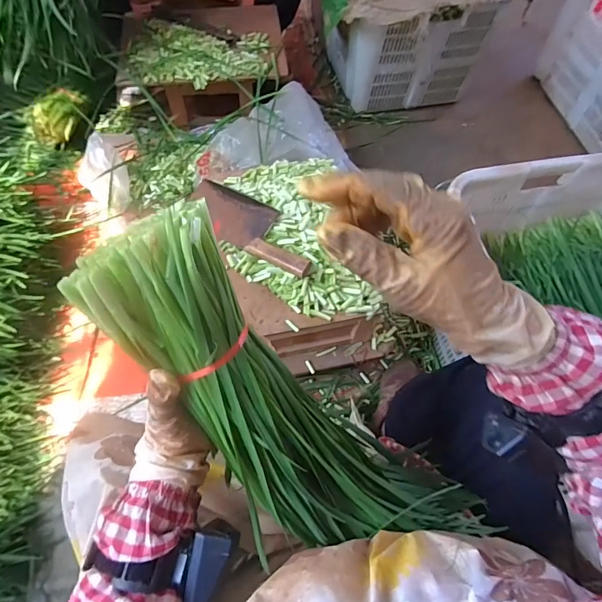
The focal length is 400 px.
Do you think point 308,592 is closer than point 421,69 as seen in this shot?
Yes

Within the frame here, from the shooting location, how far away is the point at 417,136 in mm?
1321

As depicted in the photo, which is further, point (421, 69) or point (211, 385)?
point (421, 69)

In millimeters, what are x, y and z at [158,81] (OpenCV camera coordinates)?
(-343, -526, 969)

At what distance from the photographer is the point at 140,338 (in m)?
0.260

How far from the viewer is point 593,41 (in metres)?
1.134

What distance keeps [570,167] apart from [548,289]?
24.7 cm

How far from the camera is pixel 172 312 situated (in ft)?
0.836

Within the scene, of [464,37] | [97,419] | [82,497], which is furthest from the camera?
[464,37]

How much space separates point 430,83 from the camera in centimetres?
123.0

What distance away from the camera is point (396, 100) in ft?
4.164

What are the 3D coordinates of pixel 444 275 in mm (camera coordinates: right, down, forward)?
(78, -14, 219)

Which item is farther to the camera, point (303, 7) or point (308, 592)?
point (303, 7)

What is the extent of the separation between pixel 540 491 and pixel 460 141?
1.155 meters

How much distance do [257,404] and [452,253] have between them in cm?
16.8

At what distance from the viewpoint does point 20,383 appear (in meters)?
0.817

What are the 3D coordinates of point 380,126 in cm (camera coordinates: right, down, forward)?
(25.3, -55.8, 129.3)

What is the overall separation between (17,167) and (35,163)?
1.80 inches

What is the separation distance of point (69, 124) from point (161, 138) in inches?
10.56

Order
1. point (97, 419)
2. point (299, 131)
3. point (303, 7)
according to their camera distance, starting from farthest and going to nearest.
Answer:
point (303, 7) > point (299, 131) > point (97, 419)

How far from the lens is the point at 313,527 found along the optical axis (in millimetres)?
325

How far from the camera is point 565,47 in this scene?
4.072 feet

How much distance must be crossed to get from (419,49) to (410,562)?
1.214 metres
